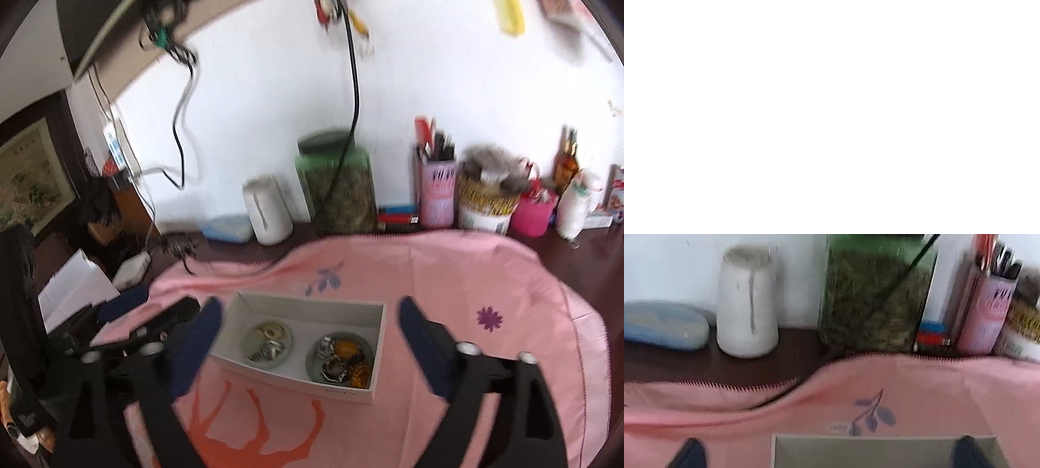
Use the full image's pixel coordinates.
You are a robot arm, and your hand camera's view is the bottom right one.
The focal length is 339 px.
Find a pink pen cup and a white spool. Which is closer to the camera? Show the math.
Pink pen cup: at (985, 300), depth ≈ 38.6 cm
White spool: at (747, 300), depth ≈ 34.4 cm
Compare the depths: 34.4 < 38.6
Closer: white spool
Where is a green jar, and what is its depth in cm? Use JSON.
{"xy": [877, 283], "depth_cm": 33.5}
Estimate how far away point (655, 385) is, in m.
0.306
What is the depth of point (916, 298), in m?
0.346
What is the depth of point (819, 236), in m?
0.383
